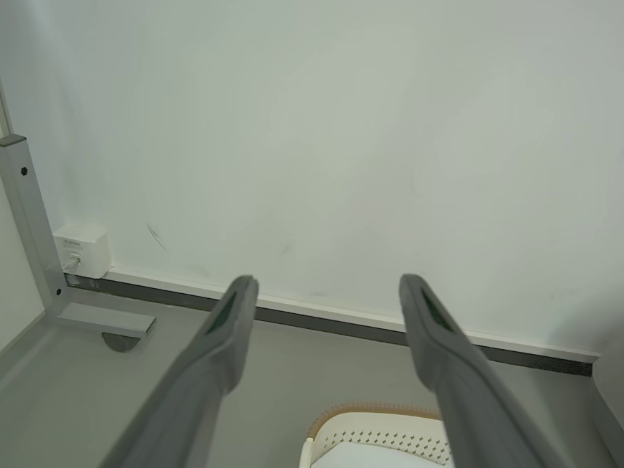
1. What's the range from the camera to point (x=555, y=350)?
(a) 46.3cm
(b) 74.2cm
(b)
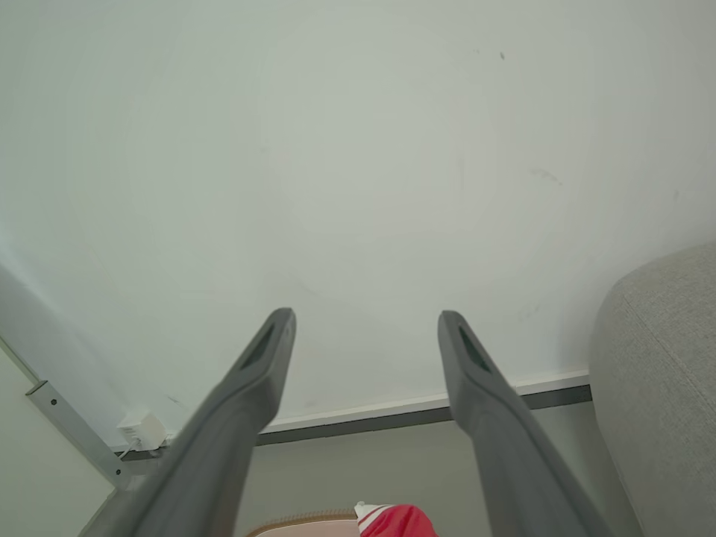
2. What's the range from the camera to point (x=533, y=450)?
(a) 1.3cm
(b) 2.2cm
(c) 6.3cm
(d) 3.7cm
(c)
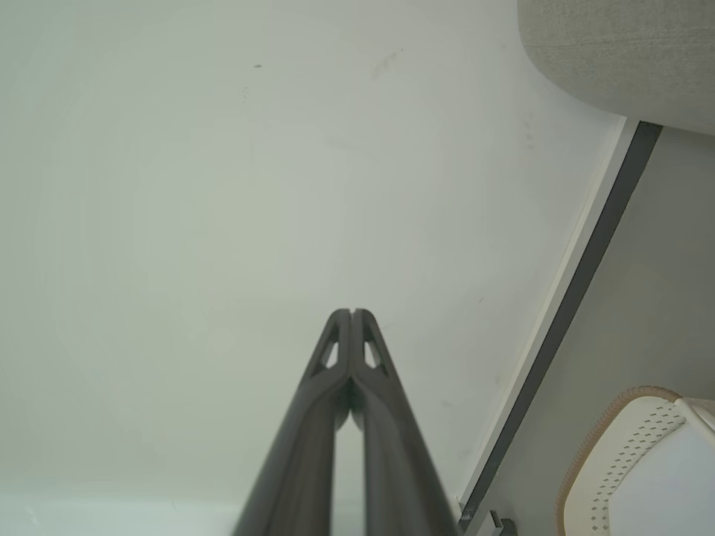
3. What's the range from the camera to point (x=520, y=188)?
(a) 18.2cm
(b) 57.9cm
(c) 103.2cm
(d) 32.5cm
(b)
